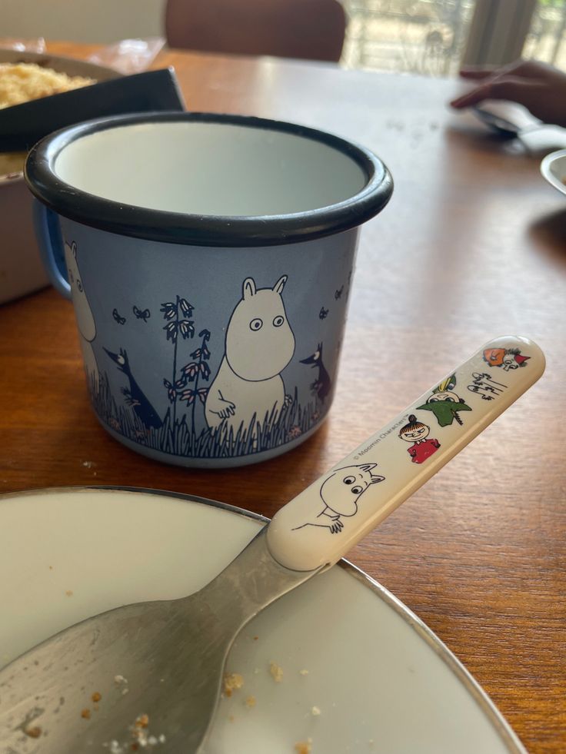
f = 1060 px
In reality, the white plastic spoon handle seen at <403, 456> is 0.6 in wide.
The real width of the blue enamel mug seen at <204, 273> is roughly 3.3 in.
Tip to tip, the black rim of mug seen at <206, 223> measures about 3.0 in.
